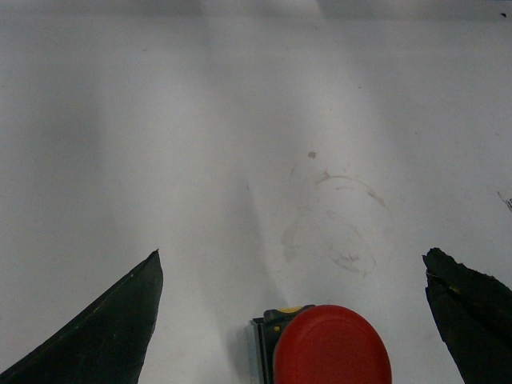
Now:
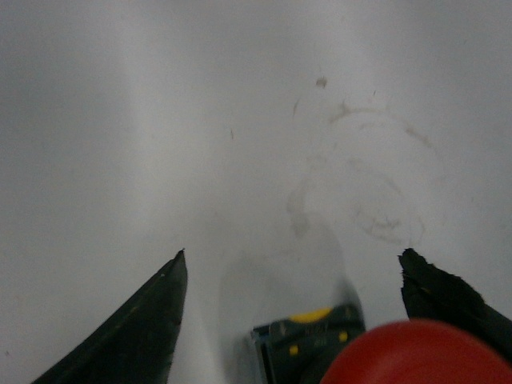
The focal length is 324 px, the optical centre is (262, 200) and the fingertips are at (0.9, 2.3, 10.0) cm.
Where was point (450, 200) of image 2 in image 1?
[395, 245]
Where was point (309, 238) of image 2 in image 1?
[295, 263]
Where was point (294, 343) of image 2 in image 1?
[277, 324]
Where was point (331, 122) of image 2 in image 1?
[316, 183]
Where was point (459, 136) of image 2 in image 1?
[405, 200]
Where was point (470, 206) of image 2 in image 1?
[409, 251]
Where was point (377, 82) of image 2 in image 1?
[351, 157]
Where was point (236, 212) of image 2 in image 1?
[245, 241]
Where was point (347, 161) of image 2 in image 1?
[325, 211]
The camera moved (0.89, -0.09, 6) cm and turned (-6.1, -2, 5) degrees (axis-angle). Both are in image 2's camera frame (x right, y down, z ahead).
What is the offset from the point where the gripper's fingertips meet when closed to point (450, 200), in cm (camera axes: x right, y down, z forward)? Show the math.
In image 1: (395, 245)
Lens distortion: small
Without the rotation = (395, 245) rotated by (6.1, 2, -5) degrees = (409, 198)
Shift in x = 409 - 450 = -41 px
Pixels from centre = 409 - 262 = 147 px
Depth = (focal length · move right - pixels from centre · move ahead) / shift = (324 · 0.89 - 147 · 6) / (-41) = (288.36 - 882) / (-41) = -593.64 / (-41) = 14.5 cm
Right of the camera = (x - centre x) · depth / focal length = (450 - 262) · 14.5 / 324 = 8.4 cm
Down from the camera = (y - centre y) · depth / focal length = (200 - 200) · 14.5 / 324 = 0.0 cm
Offset = (right, down, depth) - fingertips = (8.4, 0.0, 14.5) - (0.9, 2.3, 10.0) = (7.5, -2.3, 4.5) cm
Between the fingers? no
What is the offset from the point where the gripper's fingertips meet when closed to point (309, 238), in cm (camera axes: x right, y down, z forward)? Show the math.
In image 1: (295, 263)
Lens distortion: small
Without the rotation = (295, 263) rotated by (6.1, 2, -5) degrees = (310, 224)
Shift in y = 224 - 238 = -14 px
Pixels from centre = 224 - 200 = 24 px
Depth = (focal length · move down - pixels from centre · move ahead) / shift = (324 · (-0.09) - 24 · 6) / (-14) = (-29.16 - 144) / (-14) = -173.16 / (-14) = 12.4 cm
Right of the camera = (x - centre x) · depth / focal length = (309 - 262) · 12.4 / 324 = 1.8 cm
Down from the camera = (y - centre y) · depth / focal length = (238 - 200) · 12.4 / 324 = 1.5 cm
Offset = (right, down, depth) - fingertips = (1.8, 1.5, 12.4) - (0.9, 2.3, 10.0) = (0.9, -0.8, 2.4) cm
Between the fingers? no
